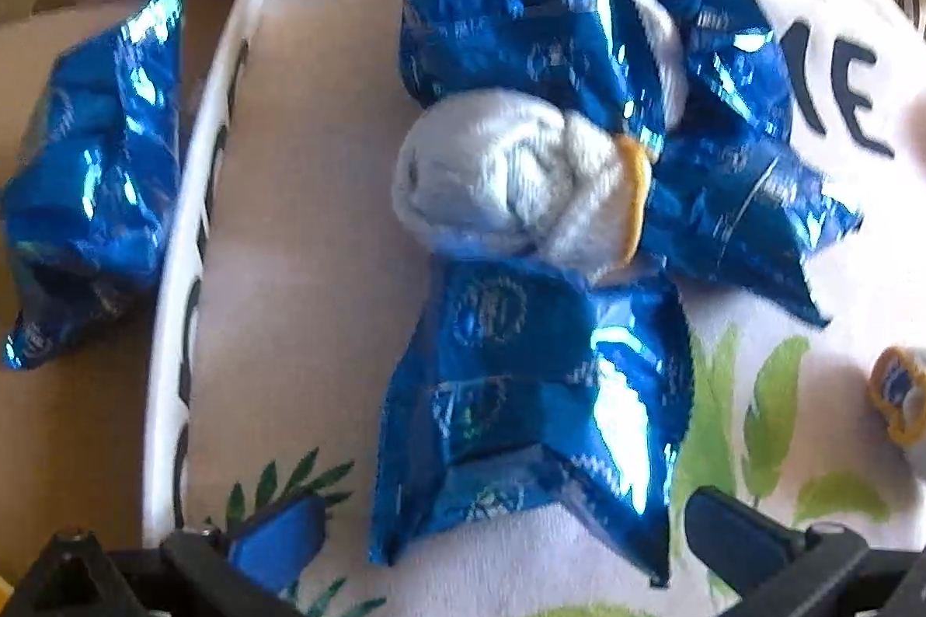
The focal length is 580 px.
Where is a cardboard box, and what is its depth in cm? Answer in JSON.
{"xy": [69, 471], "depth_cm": 13.2}
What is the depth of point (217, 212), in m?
0.176
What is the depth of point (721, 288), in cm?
21.4
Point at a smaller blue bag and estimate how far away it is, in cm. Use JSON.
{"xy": [530, 390], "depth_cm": 12.5}
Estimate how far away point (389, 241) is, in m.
0.188
